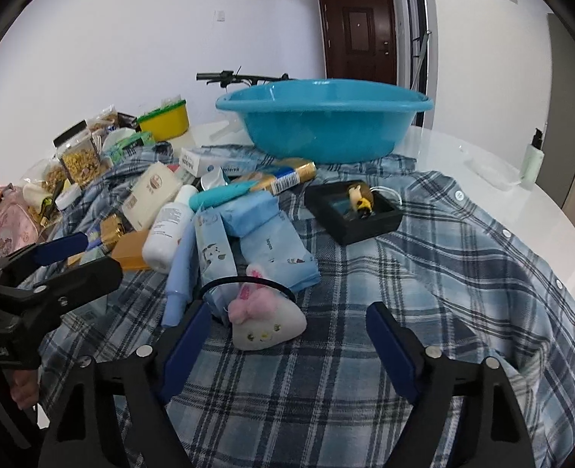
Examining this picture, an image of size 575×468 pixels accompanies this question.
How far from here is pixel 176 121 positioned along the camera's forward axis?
1.652ft

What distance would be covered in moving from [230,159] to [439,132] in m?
0.455

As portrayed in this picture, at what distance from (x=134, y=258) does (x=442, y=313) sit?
255mm

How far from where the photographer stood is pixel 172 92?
0.826m

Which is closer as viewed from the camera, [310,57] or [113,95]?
[113,95]

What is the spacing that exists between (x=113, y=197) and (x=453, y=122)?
1679 millimetres

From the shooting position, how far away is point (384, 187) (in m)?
0.219

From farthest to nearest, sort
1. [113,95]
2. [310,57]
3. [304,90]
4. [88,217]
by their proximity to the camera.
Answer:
1. [310,57]
2. [113,95]
3. [304,90]
4. [88,217]

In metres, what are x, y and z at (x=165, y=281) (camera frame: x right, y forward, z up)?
(-0.103, 0.175, -0.039)

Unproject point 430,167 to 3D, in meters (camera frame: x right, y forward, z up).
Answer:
(0.207, 0.283, 0.098)

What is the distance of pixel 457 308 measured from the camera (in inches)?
5.12

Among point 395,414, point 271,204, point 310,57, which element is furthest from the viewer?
point 310,57

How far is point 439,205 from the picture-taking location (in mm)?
213

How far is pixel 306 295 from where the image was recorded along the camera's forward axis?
15.1cm

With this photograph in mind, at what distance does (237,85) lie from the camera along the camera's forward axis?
1268 millimetres

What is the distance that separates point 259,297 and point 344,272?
7.1cm

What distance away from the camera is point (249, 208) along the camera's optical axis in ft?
0.563

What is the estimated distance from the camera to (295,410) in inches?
3.88

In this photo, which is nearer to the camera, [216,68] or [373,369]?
[373,369]

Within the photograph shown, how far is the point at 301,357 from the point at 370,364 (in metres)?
0.040

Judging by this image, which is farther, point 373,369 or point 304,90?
point 304,90

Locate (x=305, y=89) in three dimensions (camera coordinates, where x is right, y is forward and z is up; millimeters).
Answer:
(39, 429, 309)

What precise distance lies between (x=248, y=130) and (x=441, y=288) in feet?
0.975
